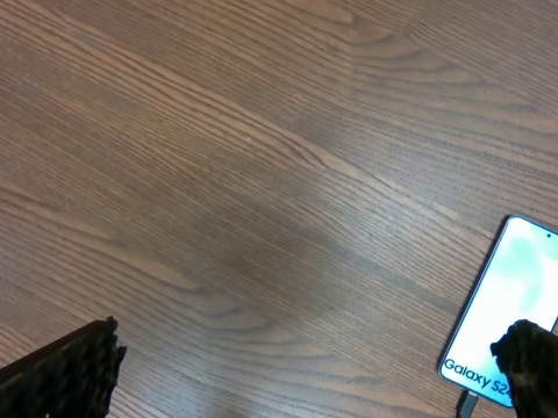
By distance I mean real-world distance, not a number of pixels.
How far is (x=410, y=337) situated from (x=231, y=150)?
0.234 m

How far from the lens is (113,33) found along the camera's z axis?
36.0cm

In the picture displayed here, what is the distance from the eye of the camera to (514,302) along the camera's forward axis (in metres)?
0.320

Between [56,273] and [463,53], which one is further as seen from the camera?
[56,273]

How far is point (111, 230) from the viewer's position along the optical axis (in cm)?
35.7

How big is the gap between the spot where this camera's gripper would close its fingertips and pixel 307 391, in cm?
27.7

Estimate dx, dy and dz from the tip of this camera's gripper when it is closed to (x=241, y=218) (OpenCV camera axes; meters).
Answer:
(-0.038, -0.025, 0.251)

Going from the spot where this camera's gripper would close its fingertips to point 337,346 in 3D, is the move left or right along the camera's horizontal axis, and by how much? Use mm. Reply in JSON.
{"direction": "right", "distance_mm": 49}

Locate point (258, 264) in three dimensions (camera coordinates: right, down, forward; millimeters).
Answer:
(-18, 50, 344)

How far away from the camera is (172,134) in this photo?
0.353 metres

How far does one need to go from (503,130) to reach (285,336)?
0.270m

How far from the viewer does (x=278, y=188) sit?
0.344m

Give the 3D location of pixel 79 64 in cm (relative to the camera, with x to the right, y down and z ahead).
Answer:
(-18.7, -13.6, 36.2)

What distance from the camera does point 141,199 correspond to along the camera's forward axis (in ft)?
1.164

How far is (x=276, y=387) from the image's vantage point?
1.119ft

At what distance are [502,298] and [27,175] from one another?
44.9 centimetres

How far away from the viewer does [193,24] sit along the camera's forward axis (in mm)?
354

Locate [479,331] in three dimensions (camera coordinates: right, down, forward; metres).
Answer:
(0.177, 0.108, 0.322)

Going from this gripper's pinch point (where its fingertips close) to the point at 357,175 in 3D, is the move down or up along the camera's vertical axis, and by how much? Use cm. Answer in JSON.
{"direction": "up", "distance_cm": 6.4}

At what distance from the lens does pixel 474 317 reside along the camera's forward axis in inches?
12.72

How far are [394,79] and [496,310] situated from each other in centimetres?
22.5

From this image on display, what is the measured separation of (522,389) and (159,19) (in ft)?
1.271

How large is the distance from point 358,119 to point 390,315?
0.588ft

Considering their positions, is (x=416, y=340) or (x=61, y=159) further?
(x=61, y=159)
